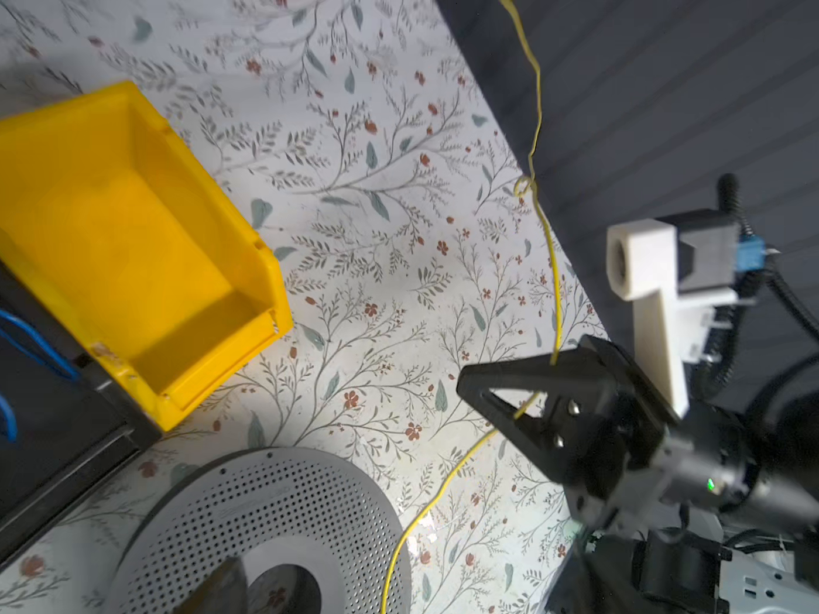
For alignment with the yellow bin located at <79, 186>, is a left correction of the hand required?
yes
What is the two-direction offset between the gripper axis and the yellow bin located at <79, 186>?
It's 234 millimetres to the left and 60 millimetres up.
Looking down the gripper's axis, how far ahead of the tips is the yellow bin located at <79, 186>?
Estimated 244 millimetres.
